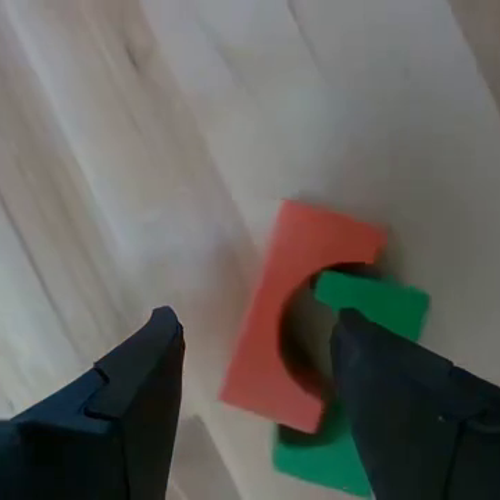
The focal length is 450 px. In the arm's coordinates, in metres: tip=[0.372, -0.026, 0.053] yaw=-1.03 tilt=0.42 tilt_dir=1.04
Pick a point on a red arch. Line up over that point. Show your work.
Red arch: pixel (263, 325)
Where the gripper would land: (262, 323)
Error right in the picture ~ 0.000 m
Error up in the picture ~ 0.000 m
Picture right, in the arm's axes = (cos(yaw), sin(yaw)) = (cos(-1.03), sin(-1.03)) = (0.515, -0.857)
Picture up, in the arm's axes = (-sin(yaw), cos(yaw)) = (0.857, 0.515)
Move = error right * picture right + error up * picture up = 0.000 * (0.515, -0.857) + 0.000 * (0.857, 0.515) = (0.000, 0.000) m
Target = tip + move = (0.372, -0.026) + (0.000, 0.000) = (0.372, -0.026) m
Length of the move = sqrt(0.000**2 + 0.000**2) = 0.000 m
Lined up already (within 0.02 m)? 0.000 < 0.02, so yes
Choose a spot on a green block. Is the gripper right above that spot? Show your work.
Green block: pixel (388, 303)
Where the gripper would land: (262, 323)
Error right in the picture ~ 0.033 m
Error up in the picture ~ 0.006 m
Picture right, in the arm's axes = (cos(yaw), sin(yaw)) = (cos(-1.03), sin(-1.03)) = (0.515, -0.857)
Picture up, in the arm's axes = (-sin(yaw), cos(yaw)) = (0.857, 0.515)
Move = error right * picture right + error up * picture up = 0.033 * (0.515, -0.857) + 0.006 * (0.857, 0.515) = (0.022, -0.025) m
Target = tip + move = (0.372, -0.026) + (0.022, -0.025) = (0.394, -0.051) m
Length of the move = sqrt(0.022**2 + (-0.025)**2) = 0.033 m
Lined up (within 0.02 m)? 0.033 >= 0.02, so no
